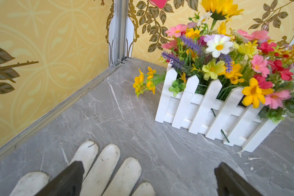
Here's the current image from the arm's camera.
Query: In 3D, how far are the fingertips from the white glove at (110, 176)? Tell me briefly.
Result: roughly 12.8 centimeters
